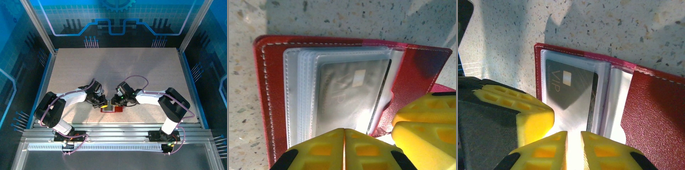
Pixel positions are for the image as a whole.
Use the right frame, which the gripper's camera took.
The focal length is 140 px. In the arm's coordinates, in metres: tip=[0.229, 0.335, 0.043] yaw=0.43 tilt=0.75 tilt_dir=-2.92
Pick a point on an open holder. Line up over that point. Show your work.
Open holder: at (656, 106)
Spot straight below the gripper: (591, 124)
Error right in the image ~ 0.040 m
Error up in the image ~ 0.027 m
Image right, in the arm's axes = (cos(yaw), sin(yaw)) = (cos(0.43), sin(0.43)) = (0.909, 0.417)
Image up, in the arm's axes = (-sin(yaw), cos(yaw)) = (-0.417, 0.909)
Move = error right * image right + error up * image up = 0.040 * (0.909, 0.417) + 0.027 * (-0.417, 0.909) = (0.025, 0.041) m
New position = tip + move = (0.229, 0.335) + (0.025, 0.041) = (0.254, 0.376) m
Distance to move = sqrt(0.025**2 + 0.041**2) = 0.048 m
Lined up to begin with (within 0.02 m)? 0.048 >= 0.02, so no
